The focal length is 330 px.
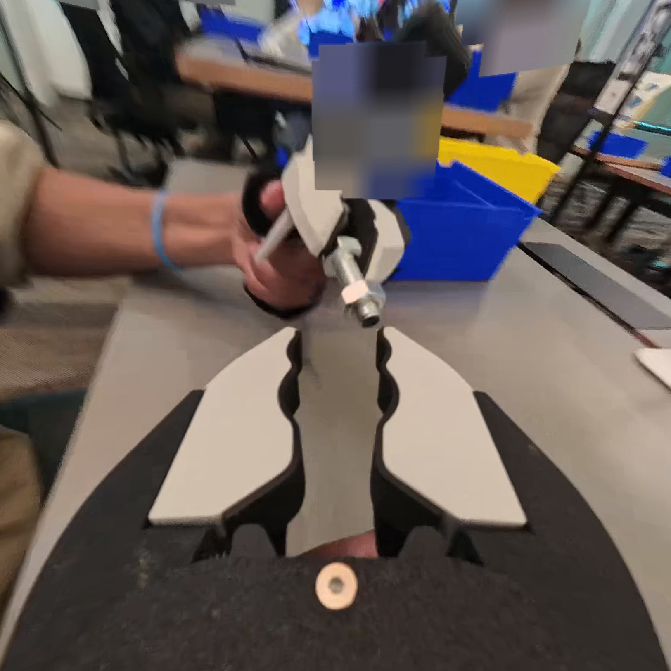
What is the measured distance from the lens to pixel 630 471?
0.826 feet

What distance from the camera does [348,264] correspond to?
13.5 centimetres

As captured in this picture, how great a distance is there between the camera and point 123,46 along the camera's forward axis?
1712 millimetres

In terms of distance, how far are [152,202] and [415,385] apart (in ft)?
1.04

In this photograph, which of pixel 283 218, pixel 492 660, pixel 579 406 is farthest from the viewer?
pixel 579 406

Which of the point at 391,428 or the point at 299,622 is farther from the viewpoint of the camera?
the point at 391,428

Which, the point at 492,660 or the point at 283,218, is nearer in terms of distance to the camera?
the point at 492,660

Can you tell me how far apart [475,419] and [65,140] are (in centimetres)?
396.9

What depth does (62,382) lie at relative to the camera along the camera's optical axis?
1112 millimetres

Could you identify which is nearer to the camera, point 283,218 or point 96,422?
point 283,218

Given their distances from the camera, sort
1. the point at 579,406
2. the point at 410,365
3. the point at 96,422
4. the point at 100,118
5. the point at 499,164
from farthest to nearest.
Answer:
the point at 100,118 > the point at 499,164 > the point at 579,406 > the point at 96,422 > the point at 410,365

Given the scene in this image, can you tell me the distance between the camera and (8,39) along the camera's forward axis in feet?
4.62

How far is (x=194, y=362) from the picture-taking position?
0.27 metres

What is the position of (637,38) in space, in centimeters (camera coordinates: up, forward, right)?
(79.4, 93.3, 81.5)

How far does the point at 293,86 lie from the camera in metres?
0.65

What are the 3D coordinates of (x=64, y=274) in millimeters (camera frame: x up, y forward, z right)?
(59, 337, -267)

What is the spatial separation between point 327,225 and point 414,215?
257 millimetres

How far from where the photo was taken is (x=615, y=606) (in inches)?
1.87

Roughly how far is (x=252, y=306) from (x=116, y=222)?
0.456 ft

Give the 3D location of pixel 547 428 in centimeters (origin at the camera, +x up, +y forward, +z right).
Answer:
(-8.0, 27.4, 18.0)

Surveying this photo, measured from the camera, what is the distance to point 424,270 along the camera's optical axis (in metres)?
0.43

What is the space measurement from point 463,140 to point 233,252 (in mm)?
767
